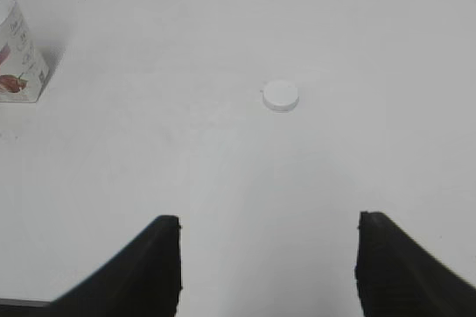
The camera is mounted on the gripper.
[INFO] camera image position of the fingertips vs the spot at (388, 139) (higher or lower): lower
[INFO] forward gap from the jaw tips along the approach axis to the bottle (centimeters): 31.8
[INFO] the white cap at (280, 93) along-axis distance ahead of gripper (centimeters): 35.9
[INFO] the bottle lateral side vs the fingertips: left
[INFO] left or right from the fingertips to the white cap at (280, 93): right
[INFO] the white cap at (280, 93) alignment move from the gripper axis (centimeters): right 1.6, down 6.0
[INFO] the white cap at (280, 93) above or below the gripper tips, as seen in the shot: above
